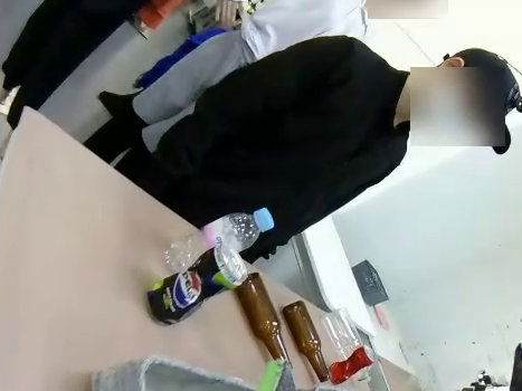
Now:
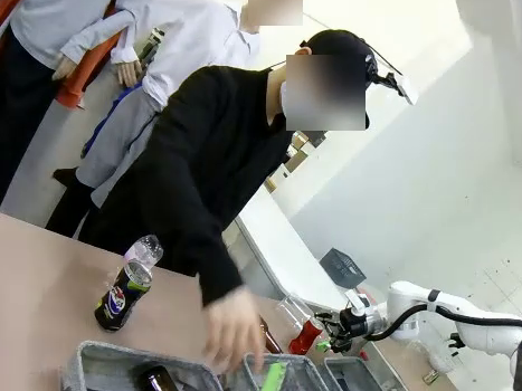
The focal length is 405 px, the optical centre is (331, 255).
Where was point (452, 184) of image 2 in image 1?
[491, 229]
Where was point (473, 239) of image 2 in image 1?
[493, 288]
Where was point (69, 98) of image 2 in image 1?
[153, 18]
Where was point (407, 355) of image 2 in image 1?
[408, 389]
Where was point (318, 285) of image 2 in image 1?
[351, 299]
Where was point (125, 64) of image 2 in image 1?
[228, 1]
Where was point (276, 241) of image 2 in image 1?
[323, 241]
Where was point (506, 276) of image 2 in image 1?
[515, 334]
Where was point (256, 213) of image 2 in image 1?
hidden
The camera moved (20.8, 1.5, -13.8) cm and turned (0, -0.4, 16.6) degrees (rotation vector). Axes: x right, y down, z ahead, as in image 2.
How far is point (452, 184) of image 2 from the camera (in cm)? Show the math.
Match in image 1: (491, 229)
Lens distortion: too large to triangulate
Estimated depth ~ 335.5 cm
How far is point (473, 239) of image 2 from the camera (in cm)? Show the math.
Match in image 1: (493, 288)
Lens distortion: too large to triangulate
Estimated depth ~ 363.0 cm
